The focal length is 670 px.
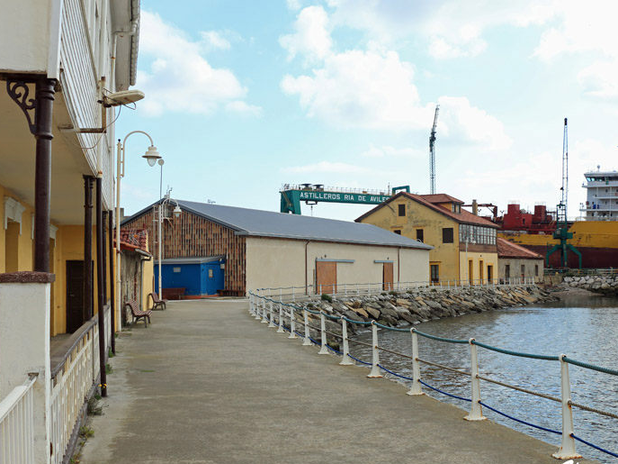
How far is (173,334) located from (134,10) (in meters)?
8.11

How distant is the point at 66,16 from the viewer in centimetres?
541

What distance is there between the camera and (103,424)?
7485 mm

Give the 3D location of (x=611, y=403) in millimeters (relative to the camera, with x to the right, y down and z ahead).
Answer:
(6441, 3646, 14182)

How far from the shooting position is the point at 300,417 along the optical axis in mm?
7942

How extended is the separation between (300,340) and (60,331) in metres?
5.98

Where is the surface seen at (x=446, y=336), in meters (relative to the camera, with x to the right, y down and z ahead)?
(6.15, 4.68, 29.78)

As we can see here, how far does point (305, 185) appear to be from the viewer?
210ft

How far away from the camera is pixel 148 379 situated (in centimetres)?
1048

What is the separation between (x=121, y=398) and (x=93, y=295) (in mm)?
7290

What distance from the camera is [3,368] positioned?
4277mm

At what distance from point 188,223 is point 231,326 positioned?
65.3 feet

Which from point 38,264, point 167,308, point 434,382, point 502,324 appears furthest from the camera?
point 502,324

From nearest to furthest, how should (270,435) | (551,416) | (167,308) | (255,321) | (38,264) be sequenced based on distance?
(38,264) → (270,435) → (551,416) → (255,321) → (167,308)

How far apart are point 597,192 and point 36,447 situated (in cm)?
8211

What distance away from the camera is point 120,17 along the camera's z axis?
45.3 feet

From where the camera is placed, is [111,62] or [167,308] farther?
[167,308]

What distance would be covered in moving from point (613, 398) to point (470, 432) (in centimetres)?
893

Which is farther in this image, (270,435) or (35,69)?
(270,435)

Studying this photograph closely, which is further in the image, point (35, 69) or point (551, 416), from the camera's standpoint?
point (551, 416)

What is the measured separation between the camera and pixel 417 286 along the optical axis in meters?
49.4

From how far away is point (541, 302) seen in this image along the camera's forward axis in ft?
190

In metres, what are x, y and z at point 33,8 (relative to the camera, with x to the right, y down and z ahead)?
(-1.99, -1.61, 4.85)
